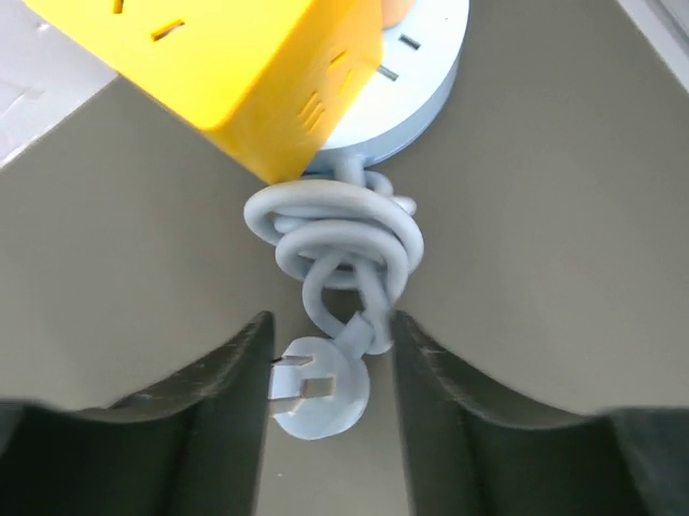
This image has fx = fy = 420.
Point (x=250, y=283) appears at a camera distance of 7.1in.
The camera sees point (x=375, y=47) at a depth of 5.3in.
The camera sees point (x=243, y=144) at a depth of 3.9in.
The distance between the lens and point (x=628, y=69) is 6.4in.
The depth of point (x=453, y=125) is 6.7in.
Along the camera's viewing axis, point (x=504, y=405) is 2.8in out.
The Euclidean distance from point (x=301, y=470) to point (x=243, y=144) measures 5.5in.
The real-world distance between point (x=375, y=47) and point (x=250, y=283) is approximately 4.0in.
